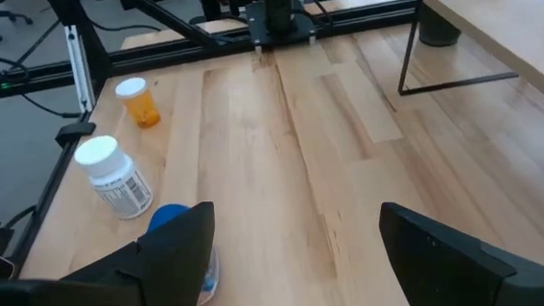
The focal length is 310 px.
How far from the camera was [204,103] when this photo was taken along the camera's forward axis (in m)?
0.516

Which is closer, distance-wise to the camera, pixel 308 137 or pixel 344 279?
pixel 344 279

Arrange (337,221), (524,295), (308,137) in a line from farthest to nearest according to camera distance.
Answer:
(308,137) → (337,221) → (524,295)

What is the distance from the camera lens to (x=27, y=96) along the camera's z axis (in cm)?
63.4

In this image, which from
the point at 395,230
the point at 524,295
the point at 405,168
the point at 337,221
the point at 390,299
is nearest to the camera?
the point at 524,295

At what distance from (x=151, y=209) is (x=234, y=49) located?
37.1 cm

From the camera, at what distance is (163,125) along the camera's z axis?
19.19 inches

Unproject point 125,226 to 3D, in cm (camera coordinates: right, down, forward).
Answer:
(-17.1, 8.6, 35.9)

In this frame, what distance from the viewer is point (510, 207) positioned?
0.317 m

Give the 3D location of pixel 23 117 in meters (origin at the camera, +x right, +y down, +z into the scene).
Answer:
(-0.480, -0.068, 0.597)

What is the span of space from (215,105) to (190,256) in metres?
0.444

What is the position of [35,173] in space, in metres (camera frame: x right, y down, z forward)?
(-0.362, 0.031, 0.473)

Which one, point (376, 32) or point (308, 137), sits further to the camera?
point (376, 32)

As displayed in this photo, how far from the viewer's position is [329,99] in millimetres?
481

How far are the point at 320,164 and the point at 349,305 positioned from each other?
0.556ft

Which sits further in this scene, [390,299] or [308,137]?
[308,137]

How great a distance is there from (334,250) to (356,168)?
0.373ft

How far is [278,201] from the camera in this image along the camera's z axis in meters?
0.358

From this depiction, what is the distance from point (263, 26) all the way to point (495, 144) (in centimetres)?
45.3

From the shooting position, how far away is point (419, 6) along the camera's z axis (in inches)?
14.92

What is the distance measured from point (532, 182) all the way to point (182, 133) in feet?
1.448

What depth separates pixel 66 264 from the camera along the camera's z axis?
334 mm

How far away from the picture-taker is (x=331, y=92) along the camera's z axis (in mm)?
493
